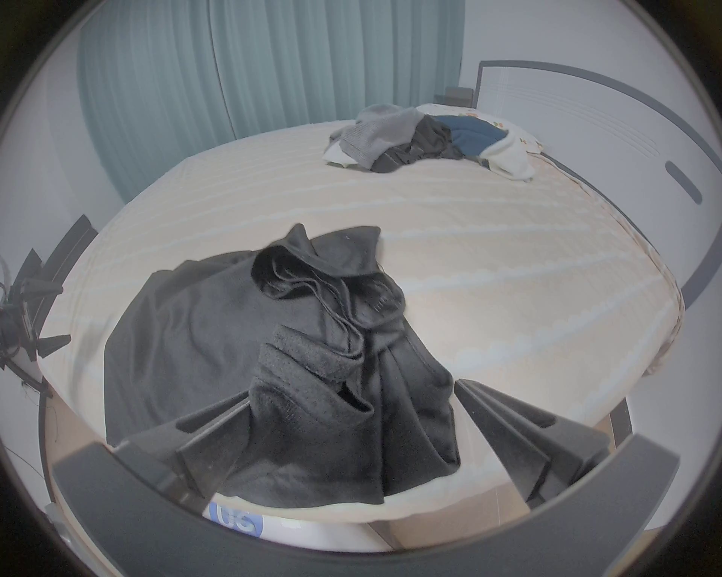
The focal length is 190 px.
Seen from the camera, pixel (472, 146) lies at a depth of 36.7 cm.
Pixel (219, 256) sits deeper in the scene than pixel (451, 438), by 9.4 cm.
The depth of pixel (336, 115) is 109.9 cm.
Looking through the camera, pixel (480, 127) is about 33.1 cm away.
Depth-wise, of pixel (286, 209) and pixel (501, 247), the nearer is pixel (501, 247).
